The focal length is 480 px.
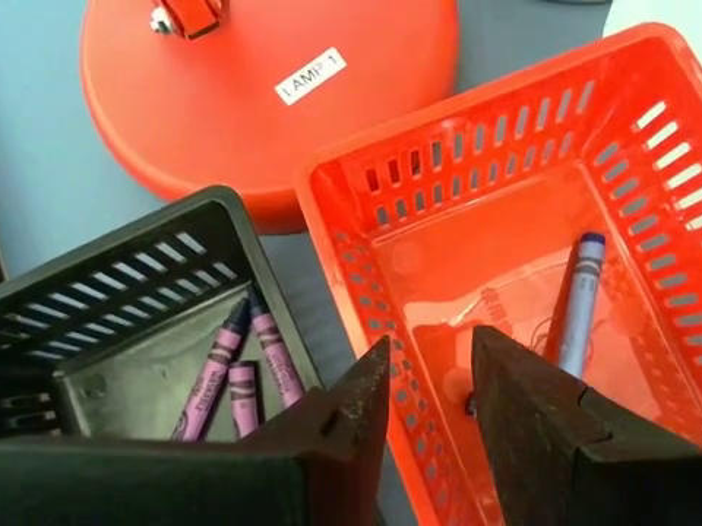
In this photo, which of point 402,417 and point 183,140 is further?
point 183,140

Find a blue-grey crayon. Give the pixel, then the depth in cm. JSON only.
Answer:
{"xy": [579, 298], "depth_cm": 15.9}

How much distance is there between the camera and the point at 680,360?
6.24 inches

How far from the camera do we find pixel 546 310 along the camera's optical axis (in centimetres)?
16.8

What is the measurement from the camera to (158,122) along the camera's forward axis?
17.2cm

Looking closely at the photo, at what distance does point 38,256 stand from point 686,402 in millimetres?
251

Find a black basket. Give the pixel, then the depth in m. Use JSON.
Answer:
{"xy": [81, 313], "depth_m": 0.155}

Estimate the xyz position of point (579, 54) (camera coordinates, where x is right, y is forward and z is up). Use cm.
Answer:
(6.3, 12.8, 5.8)

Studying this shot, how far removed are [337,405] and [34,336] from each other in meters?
0.132

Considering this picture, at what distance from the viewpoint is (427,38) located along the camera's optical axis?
0.543 feet

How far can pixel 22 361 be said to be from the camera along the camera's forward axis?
0.164 metres

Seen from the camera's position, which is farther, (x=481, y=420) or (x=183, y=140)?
(x=183, y=140)

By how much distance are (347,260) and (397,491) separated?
87mm

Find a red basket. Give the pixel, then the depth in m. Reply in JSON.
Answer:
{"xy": [664, 133], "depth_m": 0.142}

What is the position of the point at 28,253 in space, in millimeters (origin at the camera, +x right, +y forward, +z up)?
(-131, 197, 4)

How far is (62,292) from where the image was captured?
0.142 m

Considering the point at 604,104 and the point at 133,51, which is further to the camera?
the point at 133,51

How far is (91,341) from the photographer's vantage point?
0.173 metres

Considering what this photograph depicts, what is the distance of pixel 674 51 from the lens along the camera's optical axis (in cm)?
12.2

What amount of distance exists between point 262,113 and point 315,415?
12.8 centimetres
